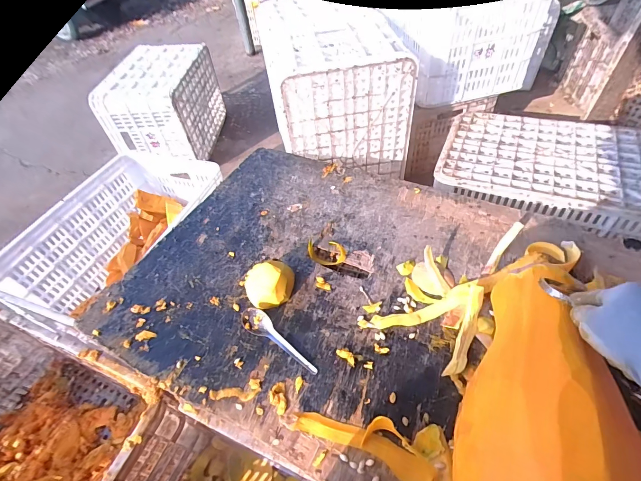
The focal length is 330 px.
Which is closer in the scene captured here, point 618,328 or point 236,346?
point 618,328

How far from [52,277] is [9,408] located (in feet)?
1.056

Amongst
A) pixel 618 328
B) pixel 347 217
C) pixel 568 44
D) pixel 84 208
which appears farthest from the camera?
pixel 568 44

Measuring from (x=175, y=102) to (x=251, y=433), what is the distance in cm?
114.8

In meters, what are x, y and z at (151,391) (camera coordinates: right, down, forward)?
(-0.268, 0.239, 0.527)

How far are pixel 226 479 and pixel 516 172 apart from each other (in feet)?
3.051

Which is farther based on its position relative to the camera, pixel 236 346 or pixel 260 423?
pixel 236 346

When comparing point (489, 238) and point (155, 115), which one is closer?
point (489, 238)

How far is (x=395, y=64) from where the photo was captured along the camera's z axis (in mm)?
797

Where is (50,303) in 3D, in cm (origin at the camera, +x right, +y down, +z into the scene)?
(-72.3, 16.9, 89.3)

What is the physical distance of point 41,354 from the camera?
0.834 metres

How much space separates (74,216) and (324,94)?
75.1 centimetres

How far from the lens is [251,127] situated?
164.5cm

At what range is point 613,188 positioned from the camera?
2.364 feet

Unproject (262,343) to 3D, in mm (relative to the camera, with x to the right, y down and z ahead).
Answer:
(-97, 174, 561)

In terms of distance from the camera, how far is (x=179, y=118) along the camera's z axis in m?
1.252

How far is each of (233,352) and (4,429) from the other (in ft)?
2.204

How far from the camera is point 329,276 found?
637 mm

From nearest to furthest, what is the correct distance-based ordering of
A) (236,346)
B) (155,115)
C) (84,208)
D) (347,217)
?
(236,346) → (347,217) → (84,208) → (155,115)

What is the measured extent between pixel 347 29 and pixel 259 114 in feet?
2.913

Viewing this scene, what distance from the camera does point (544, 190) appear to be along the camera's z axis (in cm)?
73.7

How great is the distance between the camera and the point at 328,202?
775 mm

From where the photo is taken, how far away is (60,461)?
69.7 cm
